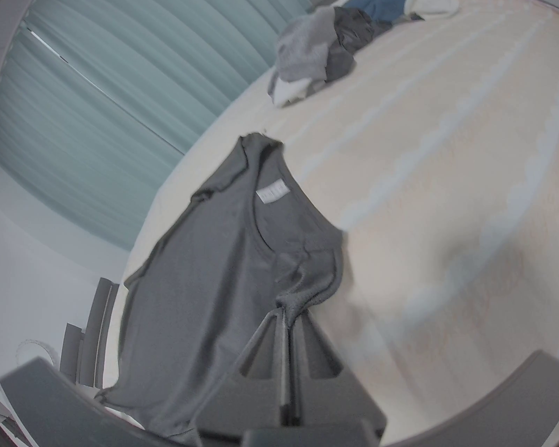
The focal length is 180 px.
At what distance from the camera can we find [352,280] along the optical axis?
0.341 feet

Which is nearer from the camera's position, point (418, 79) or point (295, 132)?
point (418, 79)

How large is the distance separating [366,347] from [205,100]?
1.587 m

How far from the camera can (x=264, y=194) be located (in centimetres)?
19.9

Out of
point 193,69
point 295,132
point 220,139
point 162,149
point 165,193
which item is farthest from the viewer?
point 162,149

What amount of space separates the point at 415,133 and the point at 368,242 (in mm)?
99

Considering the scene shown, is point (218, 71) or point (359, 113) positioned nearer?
point (359, 113)

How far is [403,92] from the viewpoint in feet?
0.448

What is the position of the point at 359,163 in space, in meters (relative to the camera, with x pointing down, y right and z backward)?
(-0.050, 0.068, -0.139)

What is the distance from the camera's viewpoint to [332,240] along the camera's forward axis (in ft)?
0.393

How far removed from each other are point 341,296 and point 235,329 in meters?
0.090

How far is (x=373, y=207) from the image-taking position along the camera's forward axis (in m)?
0.115

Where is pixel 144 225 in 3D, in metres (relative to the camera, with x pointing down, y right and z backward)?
(0.017, -0.806, -0.926)

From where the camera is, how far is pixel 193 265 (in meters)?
0.228

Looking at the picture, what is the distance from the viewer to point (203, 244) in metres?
0.243

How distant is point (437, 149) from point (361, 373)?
152mm

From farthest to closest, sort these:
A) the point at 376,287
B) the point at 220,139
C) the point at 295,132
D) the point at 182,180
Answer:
1. the point at 182,180
2. the point at 220,139
3. the point at 295,132
4. the point at 376,287

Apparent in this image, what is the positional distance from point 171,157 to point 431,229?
1750 millimetres

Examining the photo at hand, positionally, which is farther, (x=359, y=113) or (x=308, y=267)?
(x=359, y=113)

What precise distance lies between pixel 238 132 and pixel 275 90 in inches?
6.25

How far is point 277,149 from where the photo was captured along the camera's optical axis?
0.764 feet

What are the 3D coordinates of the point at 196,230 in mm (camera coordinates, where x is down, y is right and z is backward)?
(12, -141, -292)

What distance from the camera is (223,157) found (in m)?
0.392
